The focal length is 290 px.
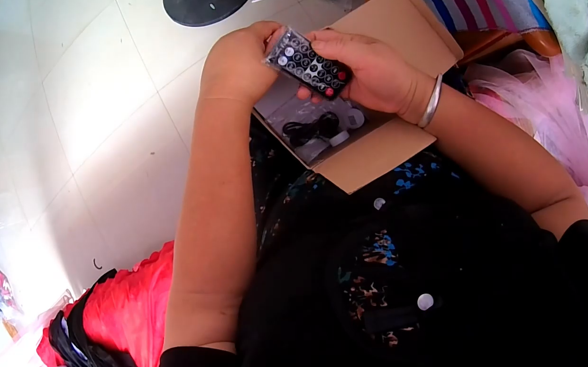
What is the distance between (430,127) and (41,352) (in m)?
1.521

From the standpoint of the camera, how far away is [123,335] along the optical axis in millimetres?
638

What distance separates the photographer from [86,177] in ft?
3.641

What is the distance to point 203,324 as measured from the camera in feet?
0.715

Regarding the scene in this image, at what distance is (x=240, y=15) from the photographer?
2.959 feet

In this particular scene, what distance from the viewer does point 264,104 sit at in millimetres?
426

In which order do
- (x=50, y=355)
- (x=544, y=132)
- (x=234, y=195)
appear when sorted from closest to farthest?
(x=234, y=195)
(x=544, y=132)
(x=50, y=355)

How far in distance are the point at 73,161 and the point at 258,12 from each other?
105.8 cm

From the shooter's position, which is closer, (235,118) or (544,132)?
(235,118)

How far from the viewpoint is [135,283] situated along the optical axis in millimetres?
643

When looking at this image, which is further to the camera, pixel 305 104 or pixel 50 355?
pixel 50 355

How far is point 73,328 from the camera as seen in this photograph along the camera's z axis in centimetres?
69.5

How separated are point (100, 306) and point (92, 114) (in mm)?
851

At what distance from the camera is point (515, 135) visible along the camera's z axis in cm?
22.7

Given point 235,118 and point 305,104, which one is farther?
point 305,104

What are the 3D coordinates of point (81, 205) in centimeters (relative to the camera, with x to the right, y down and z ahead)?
(-102.9, 7.1, 114.1)

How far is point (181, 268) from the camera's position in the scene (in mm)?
237

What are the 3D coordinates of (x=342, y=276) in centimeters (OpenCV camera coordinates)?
(3.1, 5.8, 17.4)

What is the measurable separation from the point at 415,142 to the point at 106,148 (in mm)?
1219

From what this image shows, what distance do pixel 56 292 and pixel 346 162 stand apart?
6.145 feet

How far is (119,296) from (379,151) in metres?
0.746

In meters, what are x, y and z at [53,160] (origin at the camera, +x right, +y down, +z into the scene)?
(-1.246, -0.175, 1.142)

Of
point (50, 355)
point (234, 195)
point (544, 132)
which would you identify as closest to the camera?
point (234, 195)
